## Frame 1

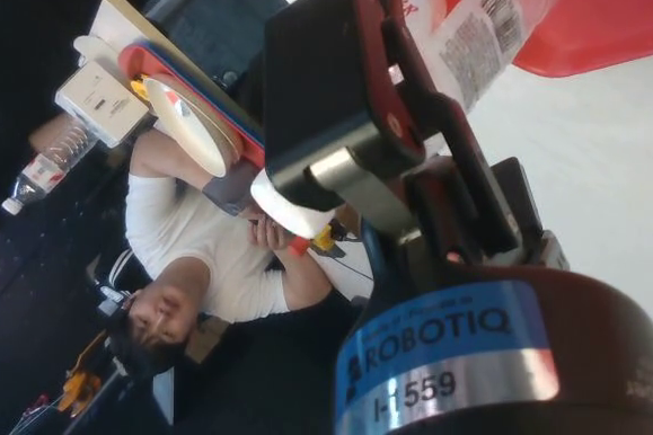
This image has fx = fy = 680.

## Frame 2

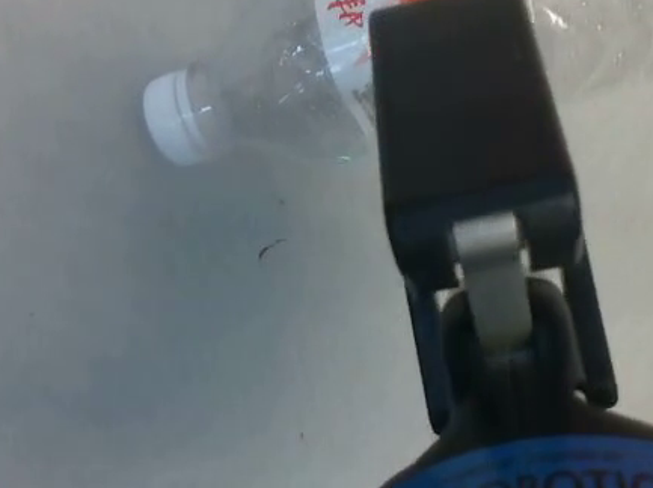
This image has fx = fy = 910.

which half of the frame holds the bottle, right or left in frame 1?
left
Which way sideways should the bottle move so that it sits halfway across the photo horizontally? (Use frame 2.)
left
